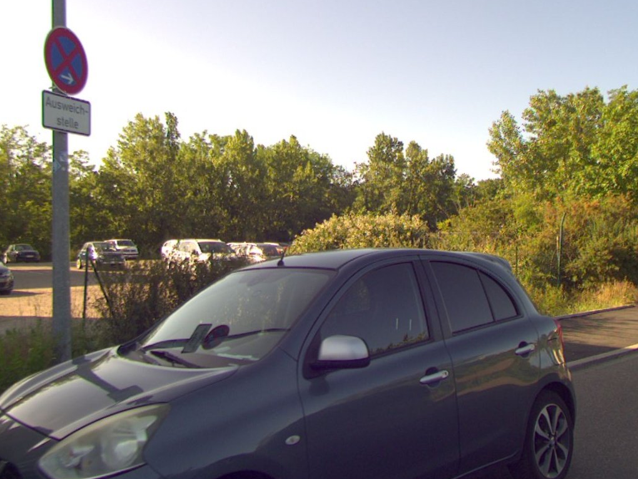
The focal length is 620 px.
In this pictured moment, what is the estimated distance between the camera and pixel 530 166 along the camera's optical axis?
35944 mm

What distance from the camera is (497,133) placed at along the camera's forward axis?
3612cm

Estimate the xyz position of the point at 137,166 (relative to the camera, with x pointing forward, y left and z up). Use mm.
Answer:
(75735, 22448, 8748)

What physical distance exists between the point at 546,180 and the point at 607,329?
97.2 feet

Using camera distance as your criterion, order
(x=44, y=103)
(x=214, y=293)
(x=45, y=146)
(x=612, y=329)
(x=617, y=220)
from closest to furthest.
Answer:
(x=214, y=293)
(x=44, y=103)
(x=612, y=329)
(x=617, y=220)
(x=45, y=146)

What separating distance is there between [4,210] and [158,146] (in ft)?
59.0

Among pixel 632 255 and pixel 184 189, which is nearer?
pixel 632 255

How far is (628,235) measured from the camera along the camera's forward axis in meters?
15.2

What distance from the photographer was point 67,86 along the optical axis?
550 cm

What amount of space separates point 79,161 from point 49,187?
477cm

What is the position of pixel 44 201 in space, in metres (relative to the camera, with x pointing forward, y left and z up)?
(66.89, 30.04, 3.95)

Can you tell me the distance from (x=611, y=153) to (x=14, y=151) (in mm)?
65796

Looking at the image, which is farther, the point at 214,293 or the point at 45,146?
the point at 45,146

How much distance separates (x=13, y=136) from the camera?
2608 inches

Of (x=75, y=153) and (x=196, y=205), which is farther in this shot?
(x=196, y=205)

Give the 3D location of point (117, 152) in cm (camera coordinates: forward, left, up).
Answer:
(7398, 2441, 1010)

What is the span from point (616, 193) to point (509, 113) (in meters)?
20.1

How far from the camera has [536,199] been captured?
2937cm

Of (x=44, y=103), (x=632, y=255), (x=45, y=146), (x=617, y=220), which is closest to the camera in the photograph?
(x=44, y=103)

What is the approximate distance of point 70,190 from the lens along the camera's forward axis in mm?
73346

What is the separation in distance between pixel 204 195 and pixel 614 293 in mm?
68285

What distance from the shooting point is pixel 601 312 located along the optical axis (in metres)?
12.6

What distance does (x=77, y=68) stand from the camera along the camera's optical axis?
564 centimetres
